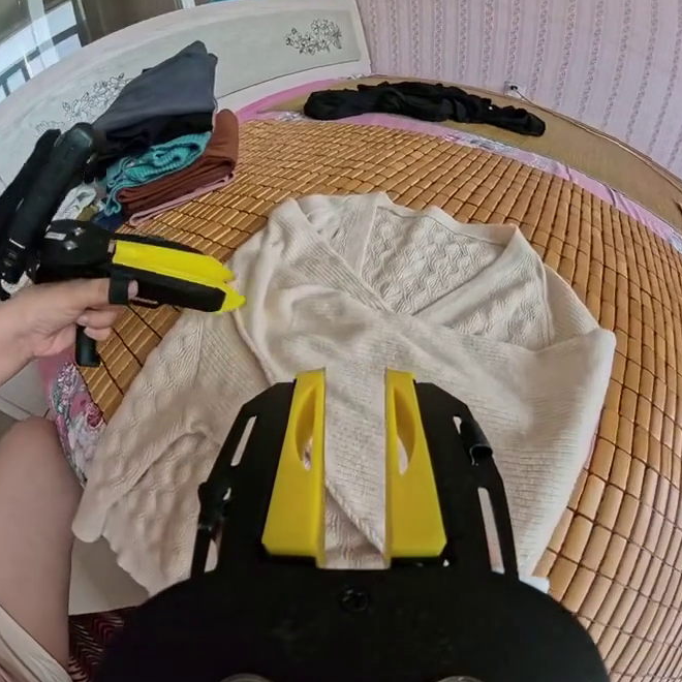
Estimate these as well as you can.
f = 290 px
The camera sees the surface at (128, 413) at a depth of 23.7 cm.
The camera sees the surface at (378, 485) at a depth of 19.5 cm.
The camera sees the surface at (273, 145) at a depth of 63.4 cm.
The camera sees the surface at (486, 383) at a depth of 23.4 cm.
